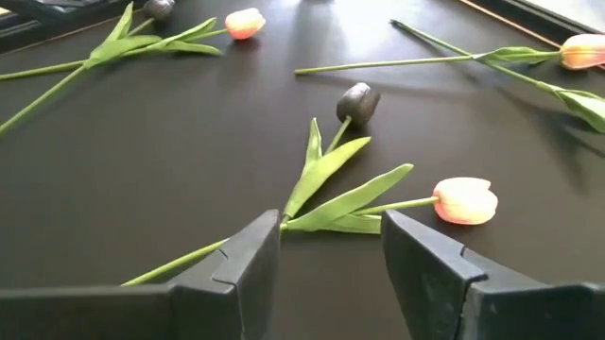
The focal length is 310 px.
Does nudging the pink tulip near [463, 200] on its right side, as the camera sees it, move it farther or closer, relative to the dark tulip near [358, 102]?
closer
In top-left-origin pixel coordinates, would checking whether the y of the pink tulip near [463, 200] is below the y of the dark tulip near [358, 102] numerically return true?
no
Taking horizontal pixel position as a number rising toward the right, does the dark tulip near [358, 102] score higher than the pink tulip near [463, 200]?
no
